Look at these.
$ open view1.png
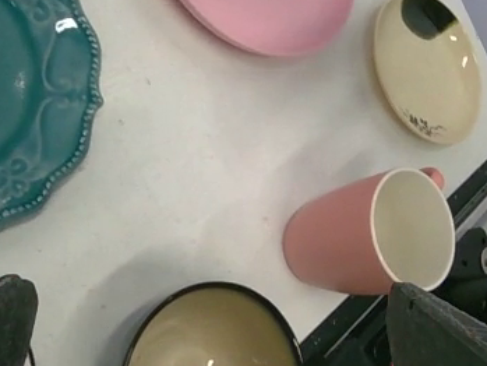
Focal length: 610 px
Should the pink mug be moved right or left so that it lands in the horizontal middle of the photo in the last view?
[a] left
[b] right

a

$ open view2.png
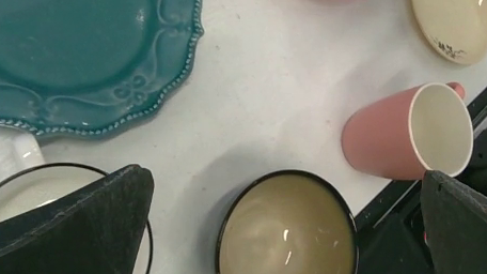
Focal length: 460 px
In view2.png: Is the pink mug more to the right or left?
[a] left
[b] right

b

